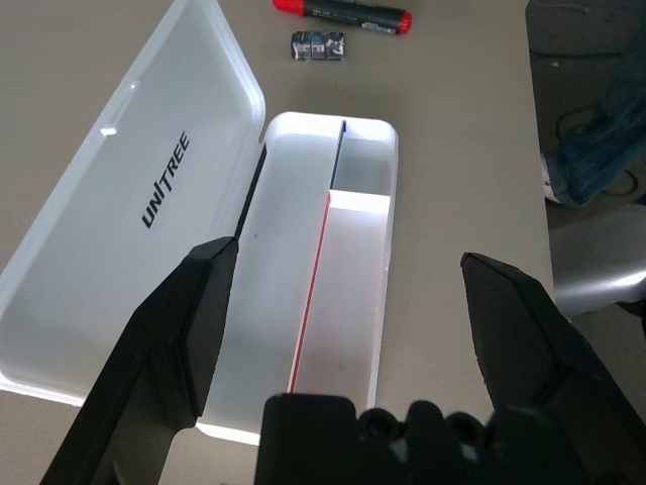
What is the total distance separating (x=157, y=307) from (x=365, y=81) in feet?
0.911

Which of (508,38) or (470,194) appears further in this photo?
(508,38)

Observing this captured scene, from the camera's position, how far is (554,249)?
0.421m

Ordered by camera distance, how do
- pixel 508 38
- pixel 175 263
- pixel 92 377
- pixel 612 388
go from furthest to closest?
1. pixel 508 38
2. pixel 175 263
3. pixel 92 377
4. pixel 612 388

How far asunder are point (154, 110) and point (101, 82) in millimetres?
194

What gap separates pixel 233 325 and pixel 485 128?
0.712 feet

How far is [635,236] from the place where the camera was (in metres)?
0.363

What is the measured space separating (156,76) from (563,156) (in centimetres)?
120.2

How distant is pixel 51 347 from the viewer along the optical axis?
131 millimetres

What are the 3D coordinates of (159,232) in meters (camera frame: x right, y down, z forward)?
(-0.074, -0.005, 0.184)

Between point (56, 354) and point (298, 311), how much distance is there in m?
0.110

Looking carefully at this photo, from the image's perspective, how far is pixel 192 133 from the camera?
0.682ft

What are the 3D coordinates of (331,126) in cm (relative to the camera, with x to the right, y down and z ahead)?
(0.7, -7.9, 26.9)

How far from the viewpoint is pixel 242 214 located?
0.237 m

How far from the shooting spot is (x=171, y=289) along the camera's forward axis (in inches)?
3.57

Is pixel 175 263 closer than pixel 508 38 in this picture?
Yes

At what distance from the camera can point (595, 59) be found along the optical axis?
4.866 feet

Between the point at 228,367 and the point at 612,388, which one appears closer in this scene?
the point at 612,388

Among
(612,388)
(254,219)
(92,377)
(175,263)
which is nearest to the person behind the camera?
(612,388)

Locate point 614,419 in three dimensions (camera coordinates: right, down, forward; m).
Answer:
(0.049, 0.029, 0.065)

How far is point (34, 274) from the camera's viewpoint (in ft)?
0.421

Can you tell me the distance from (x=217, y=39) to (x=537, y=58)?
1.668 metres

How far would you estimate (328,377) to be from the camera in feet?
0.639
